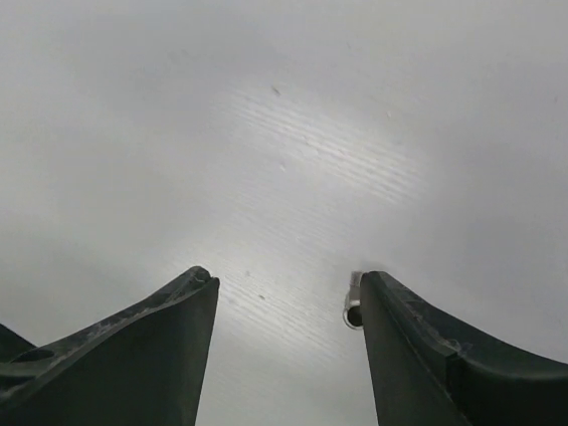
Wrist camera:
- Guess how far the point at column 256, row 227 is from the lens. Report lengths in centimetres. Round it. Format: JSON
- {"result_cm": 36}
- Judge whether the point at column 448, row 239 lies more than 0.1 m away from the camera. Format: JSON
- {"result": true}
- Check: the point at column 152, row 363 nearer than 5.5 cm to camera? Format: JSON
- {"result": false}
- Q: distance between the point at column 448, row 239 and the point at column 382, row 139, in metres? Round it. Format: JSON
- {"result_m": 0.09}
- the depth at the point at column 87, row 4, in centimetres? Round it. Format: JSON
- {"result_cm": 40}
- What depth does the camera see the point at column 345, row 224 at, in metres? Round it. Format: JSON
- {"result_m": 0.34}
